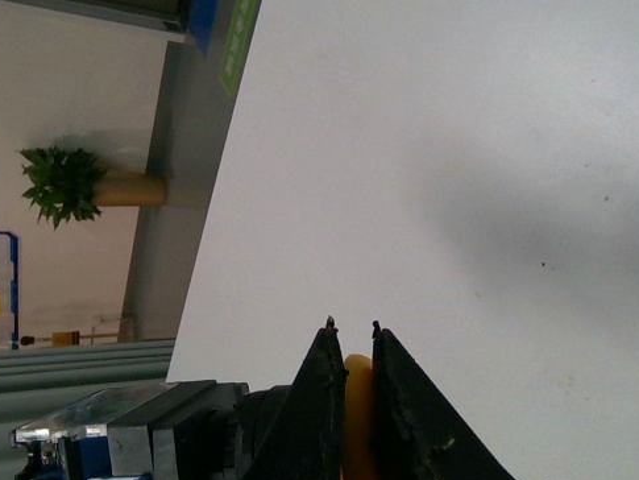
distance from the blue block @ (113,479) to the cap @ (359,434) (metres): 0.083
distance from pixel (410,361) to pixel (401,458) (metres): 0.020
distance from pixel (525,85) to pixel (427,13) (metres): 0.079
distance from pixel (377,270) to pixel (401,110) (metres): 0.091
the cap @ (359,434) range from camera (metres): 0.086
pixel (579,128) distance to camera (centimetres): 19.4
